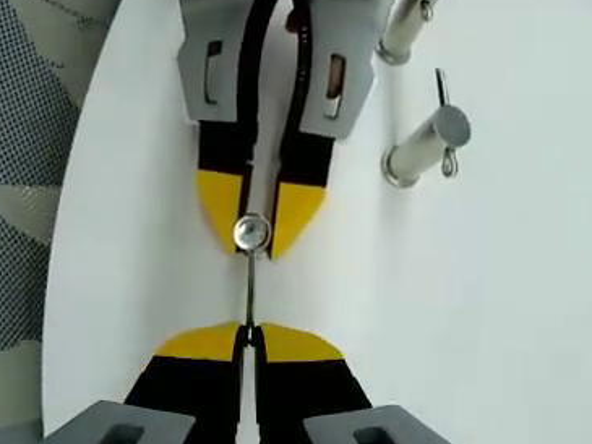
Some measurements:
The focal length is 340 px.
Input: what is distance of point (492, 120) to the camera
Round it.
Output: ~0.21 m
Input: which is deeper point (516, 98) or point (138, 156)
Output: point (516, 98)
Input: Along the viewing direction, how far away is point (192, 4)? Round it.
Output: ~0.11 m
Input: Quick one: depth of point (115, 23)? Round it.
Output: ~0.19 m
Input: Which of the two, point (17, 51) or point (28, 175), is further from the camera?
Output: point (28, 175)
